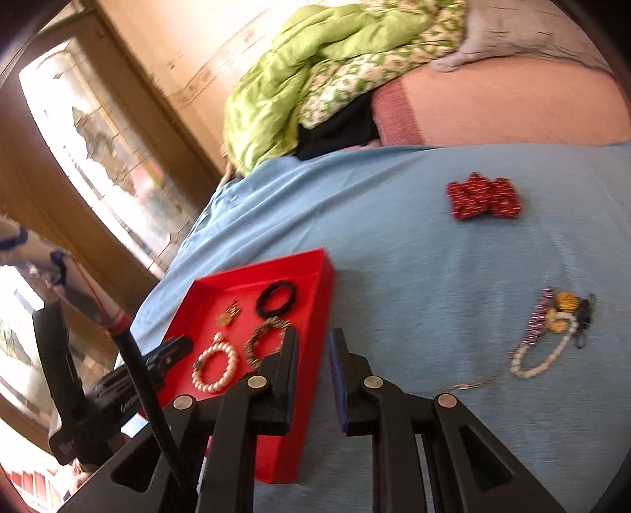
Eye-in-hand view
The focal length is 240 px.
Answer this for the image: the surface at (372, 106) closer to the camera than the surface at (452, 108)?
no

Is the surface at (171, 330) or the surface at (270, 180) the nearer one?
surface at (171, 330)

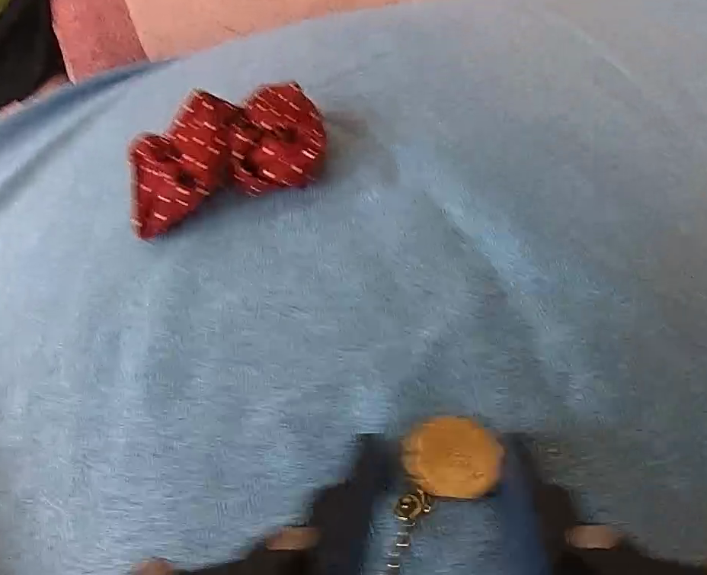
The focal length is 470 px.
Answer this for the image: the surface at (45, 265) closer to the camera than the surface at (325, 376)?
no

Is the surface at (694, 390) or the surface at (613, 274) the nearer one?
surface at (694, 390)

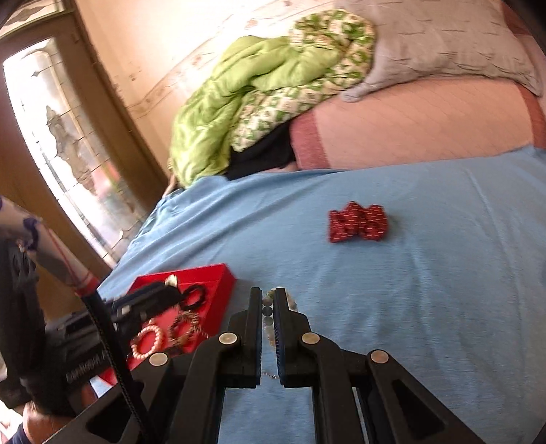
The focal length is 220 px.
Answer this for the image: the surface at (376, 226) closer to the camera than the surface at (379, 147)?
yes

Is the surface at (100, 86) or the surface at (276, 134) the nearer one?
surface at (276, 134)

